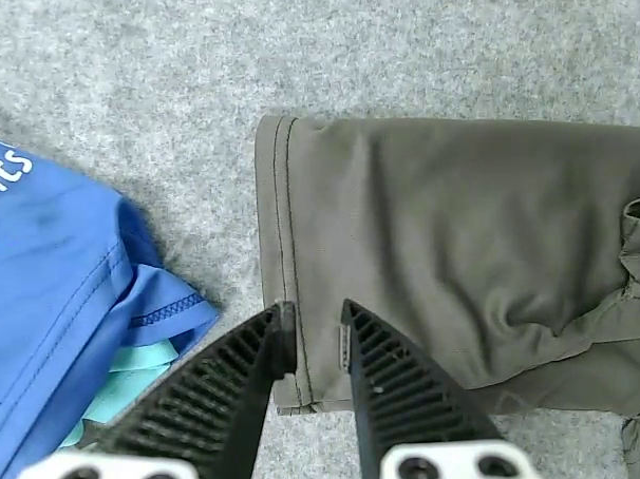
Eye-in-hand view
depth diff pixel (269,409) - pixel (379,417): 7 in
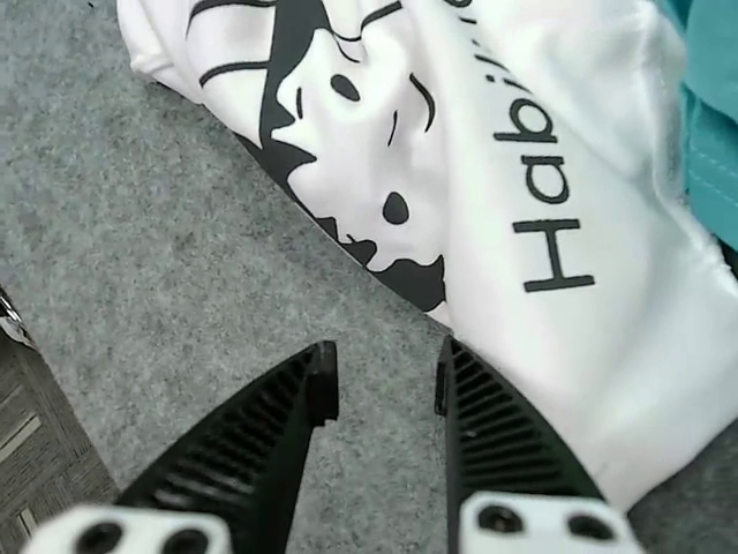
depth diff pixel (190,173) - pixel (634,297): 4 in
